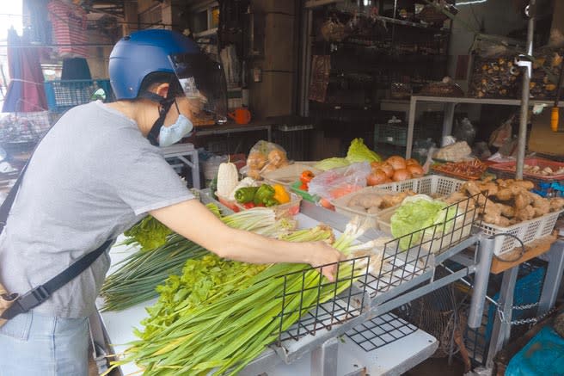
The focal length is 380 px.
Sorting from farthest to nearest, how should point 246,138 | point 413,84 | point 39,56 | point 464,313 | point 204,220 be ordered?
1. point 413,84
2. point 246,138
3. point 39,56
4. point 464,313
5. point 204,220

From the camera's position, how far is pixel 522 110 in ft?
7.57

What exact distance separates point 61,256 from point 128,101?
2.03 ft

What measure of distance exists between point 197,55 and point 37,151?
0.68 m

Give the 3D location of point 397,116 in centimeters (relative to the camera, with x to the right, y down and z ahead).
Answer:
(234, -145, 773)

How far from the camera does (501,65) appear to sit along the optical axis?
365 cm

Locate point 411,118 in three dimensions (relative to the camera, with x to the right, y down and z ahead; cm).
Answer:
(147, -79, 434)

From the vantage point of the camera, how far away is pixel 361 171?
2838 mm

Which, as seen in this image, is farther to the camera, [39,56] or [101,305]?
[39,56]

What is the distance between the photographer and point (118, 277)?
1.89 metres

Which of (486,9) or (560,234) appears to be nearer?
(560,234)

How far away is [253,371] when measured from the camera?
1.29 m

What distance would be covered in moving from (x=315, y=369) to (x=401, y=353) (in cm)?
51

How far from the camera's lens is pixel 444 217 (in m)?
1.76

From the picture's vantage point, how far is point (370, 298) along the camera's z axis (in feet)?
4.57

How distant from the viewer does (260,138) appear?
701cm

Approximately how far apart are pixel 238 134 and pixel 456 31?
5.61 meters

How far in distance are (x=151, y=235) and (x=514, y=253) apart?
1960 mm

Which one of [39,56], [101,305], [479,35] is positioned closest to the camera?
[101,305]

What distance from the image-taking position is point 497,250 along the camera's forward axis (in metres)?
2.03

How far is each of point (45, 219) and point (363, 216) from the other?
1579mm

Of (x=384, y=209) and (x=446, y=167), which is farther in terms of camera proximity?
(x=446, y=167)

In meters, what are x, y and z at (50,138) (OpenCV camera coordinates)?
(-0.82, -0.17, 1.36)
